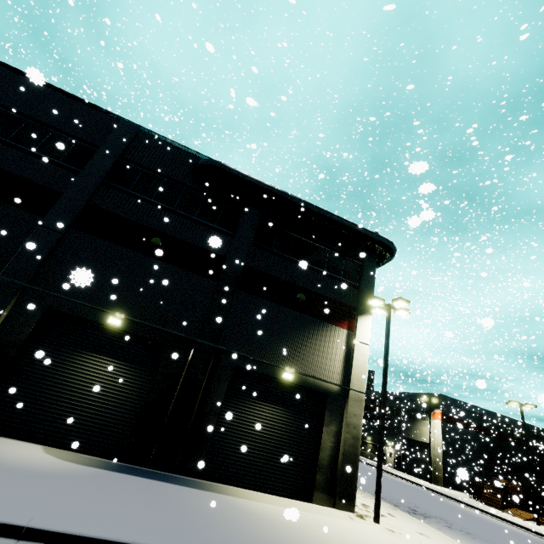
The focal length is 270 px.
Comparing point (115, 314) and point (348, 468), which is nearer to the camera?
point (348, 468)

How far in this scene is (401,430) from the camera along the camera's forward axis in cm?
4234

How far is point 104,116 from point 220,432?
17.3 m

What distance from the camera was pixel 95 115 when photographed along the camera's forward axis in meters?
14.8

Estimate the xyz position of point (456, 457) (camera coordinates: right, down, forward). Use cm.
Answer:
(2427, 2450, 3588)

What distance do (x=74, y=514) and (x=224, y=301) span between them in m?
5.74

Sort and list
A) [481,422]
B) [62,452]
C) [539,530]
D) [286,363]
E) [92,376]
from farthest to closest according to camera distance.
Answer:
[481,422], [539,530], [286,363], [92,376], [62,452]

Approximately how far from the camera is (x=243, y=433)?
11977mm

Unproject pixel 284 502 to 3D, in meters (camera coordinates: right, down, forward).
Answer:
(0.48, 8.95, 10.55)

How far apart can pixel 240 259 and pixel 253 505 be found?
1005 cm

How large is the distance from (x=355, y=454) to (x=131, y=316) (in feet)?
39.5

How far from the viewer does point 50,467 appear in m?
7.79

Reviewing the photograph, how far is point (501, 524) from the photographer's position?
2091 cm

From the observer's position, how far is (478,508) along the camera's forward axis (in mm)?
24266

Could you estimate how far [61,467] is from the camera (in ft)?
26.2

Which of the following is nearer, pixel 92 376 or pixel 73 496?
pixel 73 496

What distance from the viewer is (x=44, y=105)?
1399 centimetres

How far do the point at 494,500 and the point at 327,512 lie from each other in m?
30.7

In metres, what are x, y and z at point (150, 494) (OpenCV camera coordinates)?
(-3.54, 6.45, 7.90)

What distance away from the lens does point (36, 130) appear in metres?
13.5

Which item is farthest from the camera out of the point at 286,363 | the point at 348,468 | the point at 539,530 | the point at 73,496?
the point at 539,530

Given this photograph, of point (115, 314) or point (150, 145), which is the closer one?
point (115, 314)

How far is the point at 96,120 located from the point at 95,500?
660 inches
